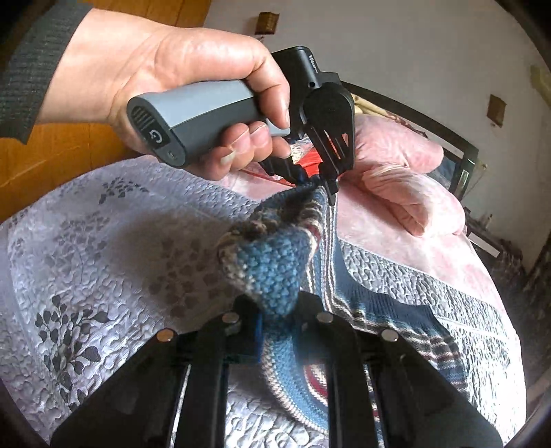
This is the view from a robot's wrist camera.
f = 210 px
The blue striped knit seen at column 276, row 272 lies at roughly 96 mm from the camera.
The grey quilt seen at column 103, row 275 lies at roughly 248 mm from the camera.
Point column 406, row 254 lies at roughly 554 mm from the camera.
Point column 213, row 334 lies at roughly 69 mm from the camera.
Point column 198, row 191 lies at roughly 536 mm from the camera.
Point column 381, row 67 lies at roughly 1157 mm from the camera.
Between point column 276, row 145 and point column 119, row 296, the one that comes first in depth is point column 276, row 145.
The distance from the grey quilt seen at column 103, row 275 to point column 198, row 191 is 343 mm.
